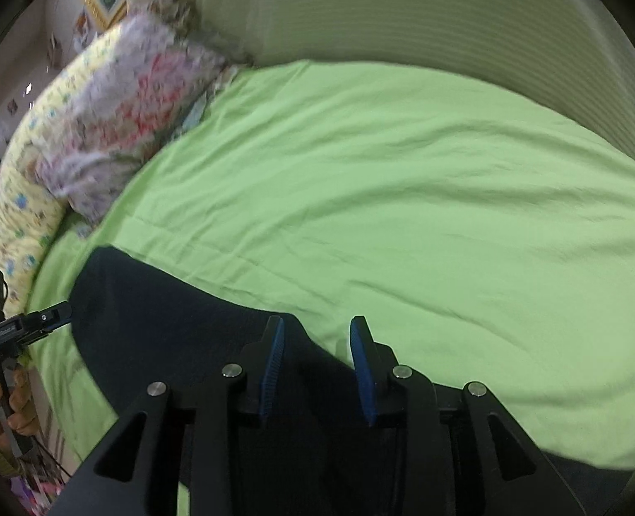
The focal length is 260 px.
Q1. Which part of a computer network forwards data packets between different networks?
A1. A router

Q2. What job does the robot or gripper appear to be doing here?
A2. Handling dark fabric on a bed

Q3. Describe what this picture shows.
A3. Black gripper jaws reach over a dark piece of cloth lying on a light green sheet, with patterned pillows at the upper left and another gripper held by a hand at the left edge.

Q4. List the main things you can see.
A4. Green sheet, dark cloth, patterned pillows, black grippers, a hand

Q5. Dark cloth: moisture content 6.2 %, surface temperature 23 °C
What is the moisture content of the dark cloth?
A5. The moisture content of the dark cloth is 6.2 %.

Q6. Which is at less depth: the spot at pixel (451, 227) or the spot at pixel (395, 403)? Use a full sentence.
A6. Looking at the spot at pixel (451, 227) and the spot at pixel (395, 403), what sits nearer the lens is the spot at pixel (395, 403).

